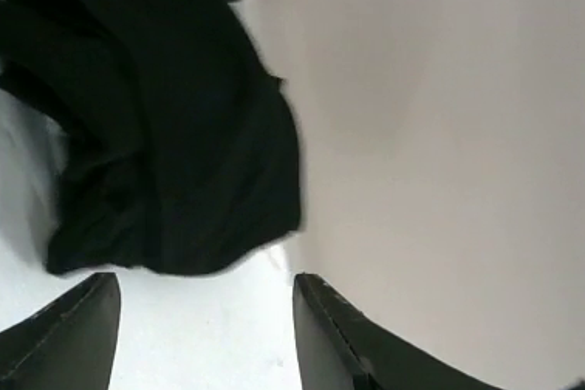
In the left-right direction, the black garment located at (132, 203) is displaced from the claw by 0.040 m to the left.
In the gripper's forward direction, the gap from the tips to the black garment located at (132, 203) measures 0.117 m.
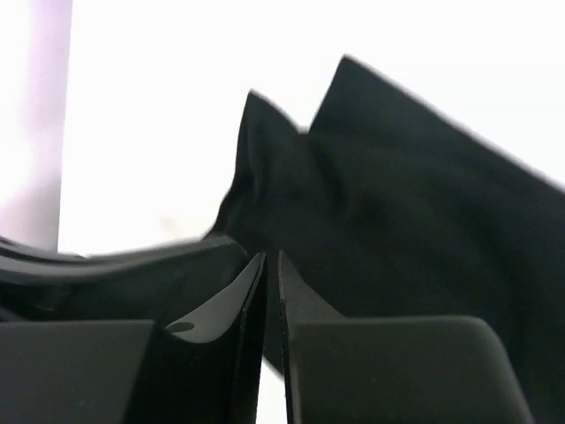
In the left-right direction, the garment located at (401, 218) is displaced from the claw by 0.070 m to the right.
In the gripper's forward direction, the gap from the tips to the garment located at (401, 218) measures 0.041 m.
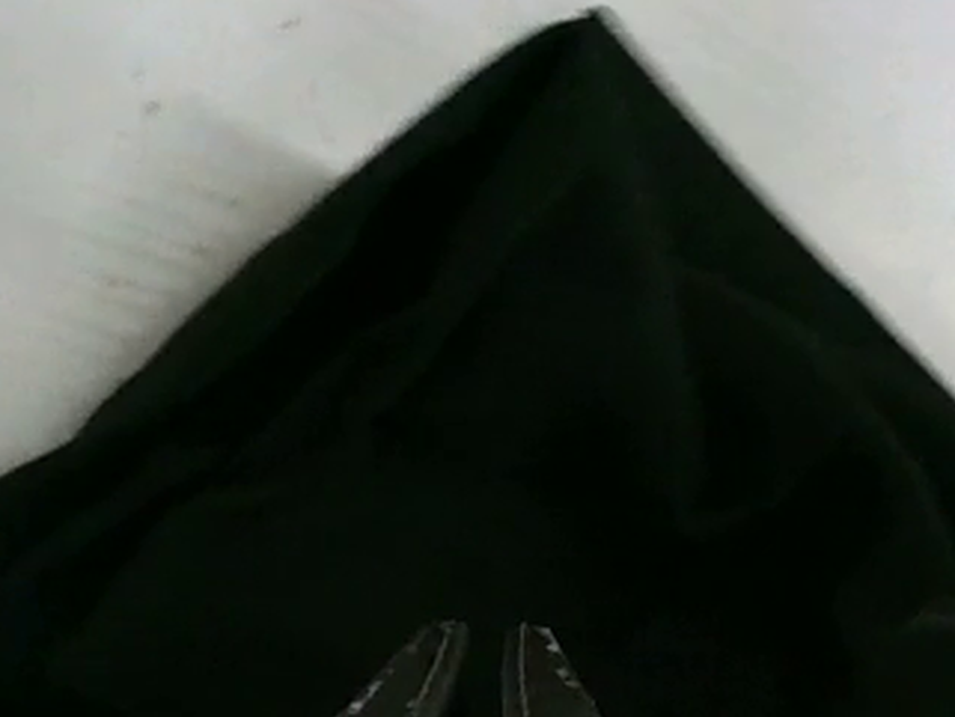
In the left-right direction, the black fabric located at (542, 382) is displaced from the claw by 0.010 m to the right.
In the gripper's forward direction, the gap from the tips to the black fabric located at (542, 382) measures 0.077 m.
